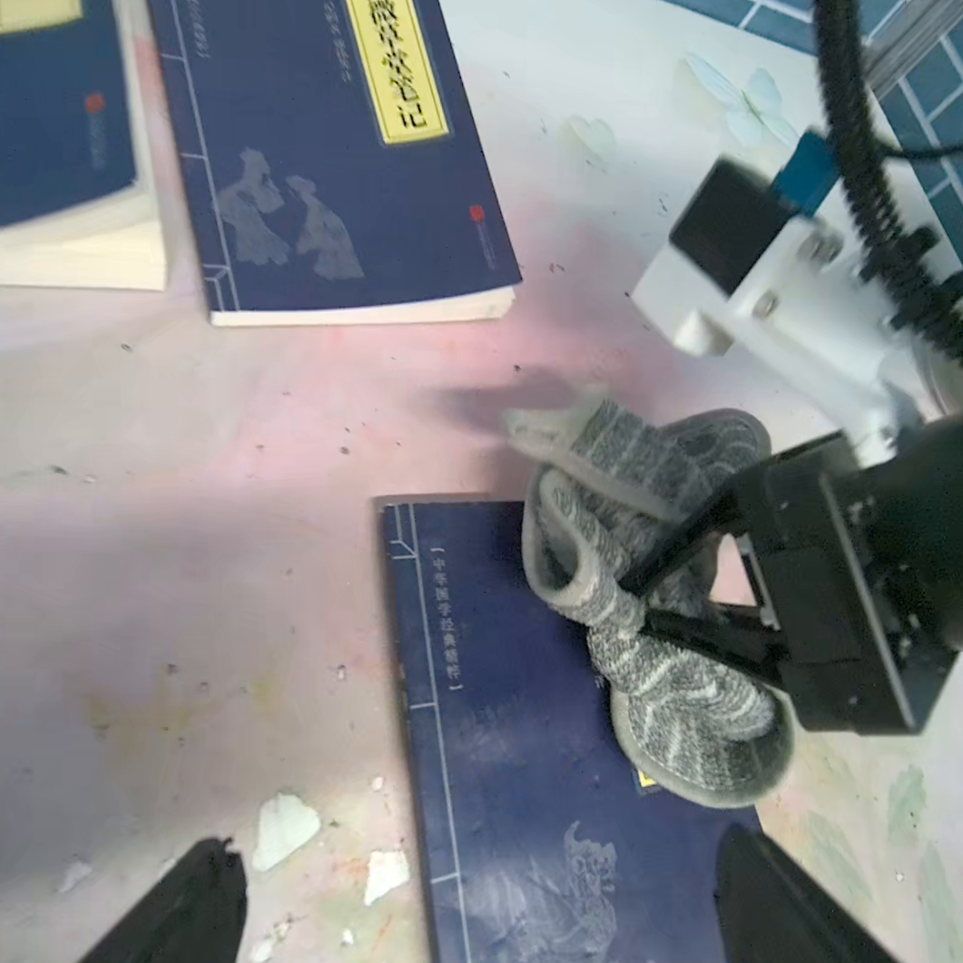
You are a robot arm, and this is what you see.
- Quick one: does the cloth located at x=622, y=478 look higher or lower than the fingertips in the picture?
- Higher.
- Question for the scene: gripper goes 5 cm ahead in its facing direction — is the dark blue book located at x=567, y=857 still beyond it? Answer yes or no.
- Yes.
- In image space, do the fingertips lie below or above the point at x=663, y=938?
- Above.
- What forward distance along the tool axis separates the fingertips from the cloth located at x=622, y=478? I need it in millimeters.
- 129 mm.
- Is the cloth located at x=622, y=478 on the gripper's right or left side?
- Right.
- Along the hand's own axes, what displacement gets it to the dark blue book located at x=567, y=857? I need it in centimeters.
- Right: 3.0 cm, then down: 11.0 cm, then forward: 7.2 cm.
